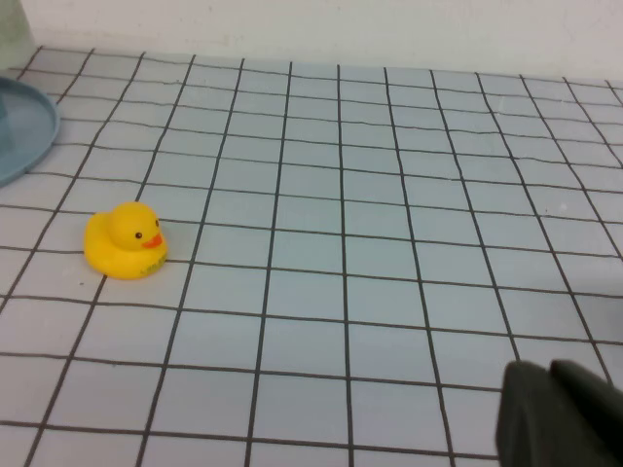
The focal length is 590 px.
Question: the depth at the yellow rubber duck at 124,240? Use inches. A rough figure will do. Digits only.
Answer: 11

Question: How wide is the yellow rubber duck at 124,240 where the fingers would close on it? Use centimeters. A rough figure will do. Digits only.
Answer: 4

